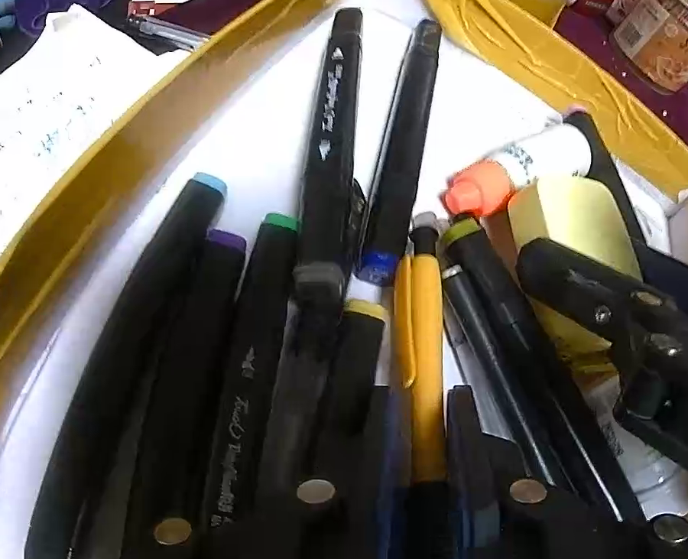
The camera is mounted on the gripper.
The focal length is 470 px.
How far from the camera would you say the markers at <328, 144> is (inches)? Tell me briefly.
Somewhere near 5.6 in.
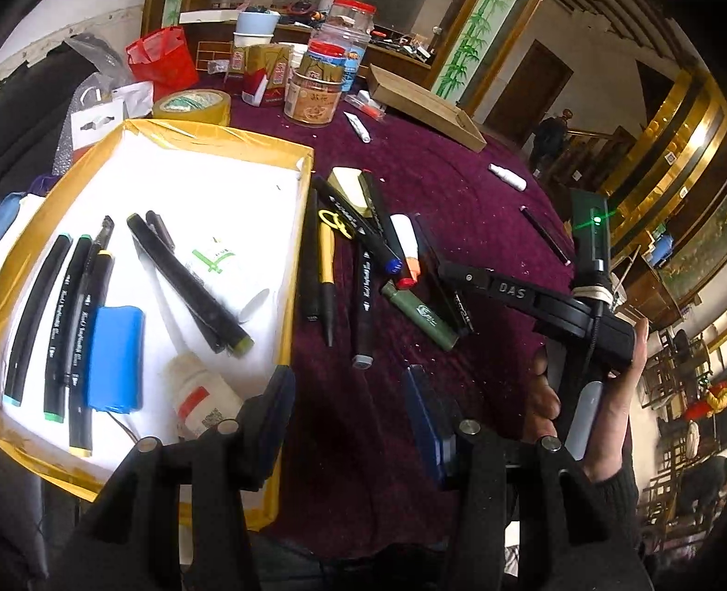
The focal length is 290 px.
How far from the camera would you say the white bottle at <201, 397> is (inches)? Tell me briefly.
Somewhere near 4.6 in.
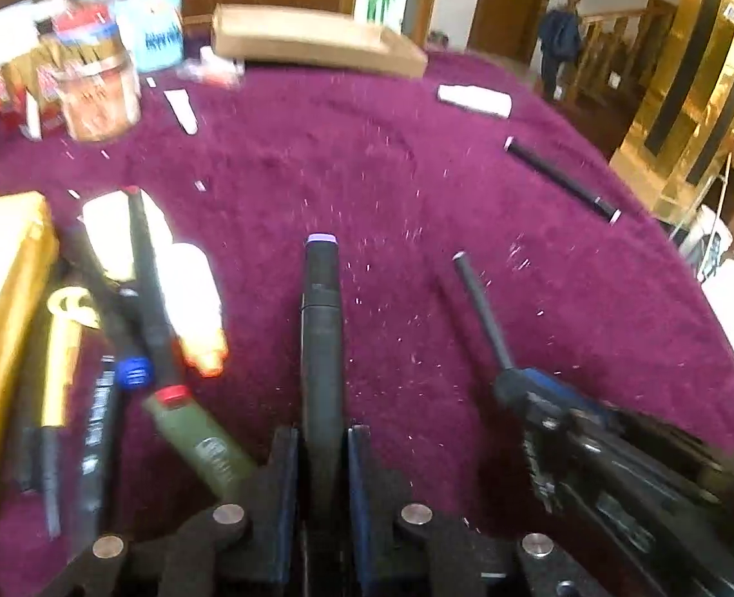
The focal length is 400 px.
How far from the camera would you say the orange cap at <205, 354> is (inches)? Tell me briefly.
Somewhere near 6.6 in.
